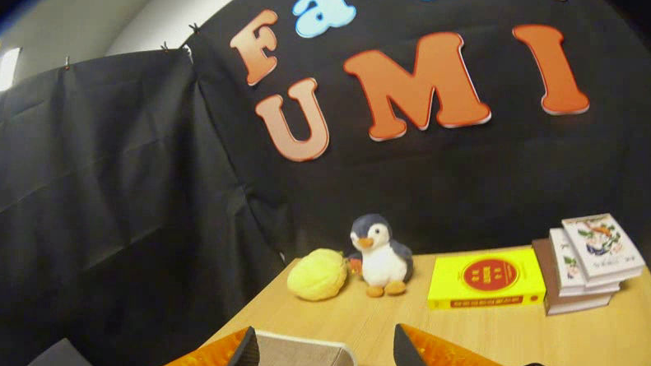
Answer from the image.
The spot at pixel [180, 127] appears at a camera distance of 111.5 centimetres.
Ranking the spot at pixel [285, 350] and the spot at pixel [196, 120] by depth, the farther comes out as the spot at pixel [196, 120].
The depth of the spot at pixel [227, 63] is 106.6 centimetres.
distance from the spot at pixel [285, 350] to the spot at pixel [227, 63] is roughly 124.2 centimetres
